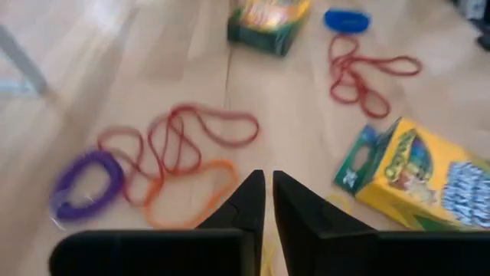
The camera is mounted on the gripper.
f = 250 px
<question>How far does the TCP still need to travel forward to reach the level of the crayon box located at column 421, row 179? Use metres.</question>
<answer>Approx. 0.052 m.</answer>
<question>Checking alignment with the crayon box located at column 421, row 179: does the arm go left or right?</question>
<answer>Right.</answer>
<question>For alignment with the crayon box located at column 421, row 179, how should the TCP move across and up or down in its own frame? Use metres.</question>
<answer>Right 0.109 m and down 0.027 m.</answer>
